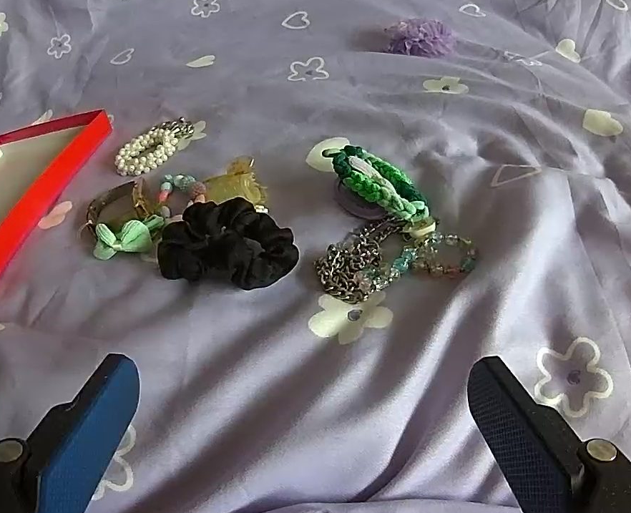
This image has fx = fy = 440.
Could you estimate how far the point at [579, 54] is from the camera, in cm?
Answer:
approx. 48.2 centimetres
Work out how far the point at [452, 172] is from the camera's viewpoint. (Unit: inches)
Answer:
approx. 11.5 inches
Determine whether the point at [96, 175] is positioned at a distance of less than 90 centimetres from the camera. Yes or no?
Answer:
yes
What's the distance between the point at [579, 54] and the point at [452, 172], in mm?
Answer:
approx. 397 millimetres
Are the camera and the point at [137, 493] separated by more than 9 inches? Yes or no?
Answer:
no
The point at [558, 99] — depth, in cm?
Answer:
approx. 34.2 centimetres
